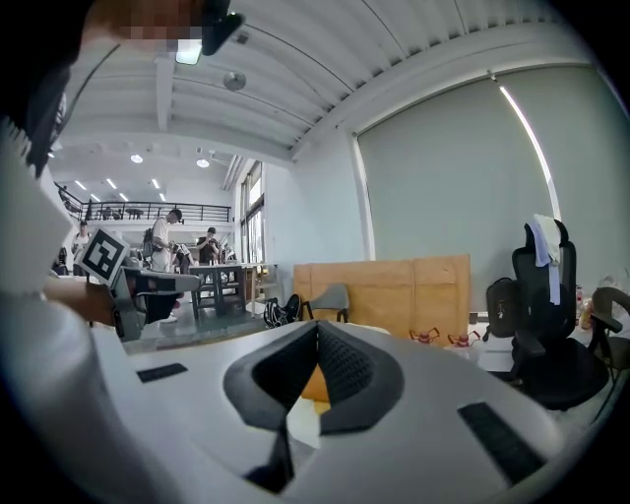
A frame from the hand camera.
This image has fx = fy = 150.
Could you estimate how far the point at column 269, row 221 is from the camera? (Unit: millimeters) about 3152 mm
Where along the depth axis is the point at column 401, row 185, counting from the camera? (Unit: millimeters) about 1271 mm
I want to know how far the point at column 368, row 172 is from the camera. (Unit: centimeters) about 152.6 cm
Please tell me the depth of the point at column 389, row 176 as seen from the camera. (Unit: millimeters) about 1352 mm
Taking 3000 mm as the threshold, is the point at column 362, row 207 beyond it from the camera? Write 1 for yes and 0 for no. 0
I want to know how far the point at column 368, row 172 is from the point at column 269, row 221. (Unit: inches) about 90.8 in
